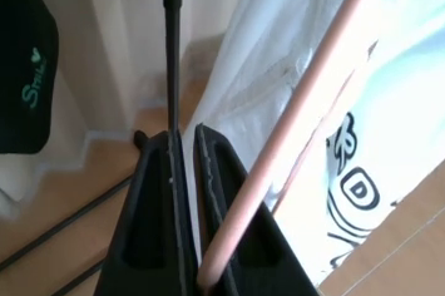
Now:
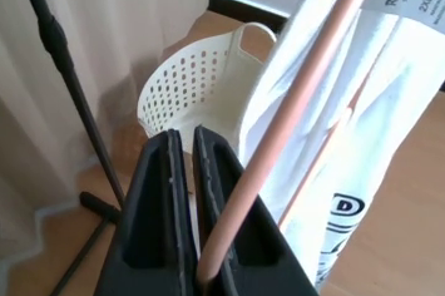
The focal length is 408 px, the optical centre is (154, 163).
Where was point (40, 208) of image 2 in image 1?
[94, 130]
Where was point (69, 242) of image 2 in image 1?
[108, 172]
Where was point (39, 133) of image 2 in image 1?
[119, 59]
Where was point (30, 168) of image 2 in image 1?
[98, 89]
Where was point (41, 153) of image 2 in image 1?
[114, 79]
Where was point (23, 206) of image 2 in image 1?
[78, 122]
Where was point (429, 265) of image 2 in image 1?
out of view
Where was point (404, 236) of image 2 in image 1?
out of view
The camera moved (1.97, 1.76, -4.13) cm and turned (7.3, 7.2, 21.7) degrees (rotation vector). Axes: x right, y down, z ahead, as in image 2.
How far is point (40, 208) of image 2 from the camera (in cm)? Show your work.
In image 1: (94, 130)
Lens distortion: small
Without the rotation = (94, 130) rotated by (-7.3, -7.2, -21.7) degrees = (43, 216)
Parallax in y = 216 − 208 = 8 px, too small to triangulate
Depth by eye ≈ 132.5 cm
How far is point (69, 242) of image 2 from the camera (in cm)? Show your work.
In image 1: (108, 172)
Lens distortion: small
Without the rotation = (108, 172) rotated by (-7.3, -7.2, -21.7) degrees = (72, 251)
Parallax in y = 251 − 242 = 9 px, too small to triangulate
Depth by eye ≈ 129.7 cm
